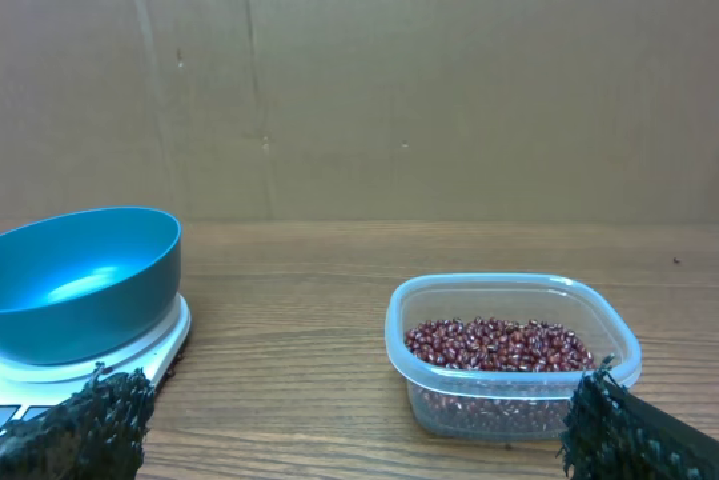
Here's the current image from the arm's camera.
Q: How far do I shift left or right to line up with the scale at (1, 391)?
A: 266 millimeters to the left
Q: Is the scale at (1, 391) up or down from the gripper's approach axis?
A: down
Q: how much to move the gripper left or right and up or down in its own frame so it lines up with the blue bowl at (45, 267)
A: 291 millimeters to the left, then 115 millimeters down
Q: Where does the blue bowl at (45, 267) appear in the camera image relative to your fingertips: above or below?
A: above
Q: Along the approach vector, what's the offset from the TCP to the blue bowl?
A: 269 millimeters
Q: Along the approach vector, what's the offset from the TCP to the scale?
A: 165 millimeters
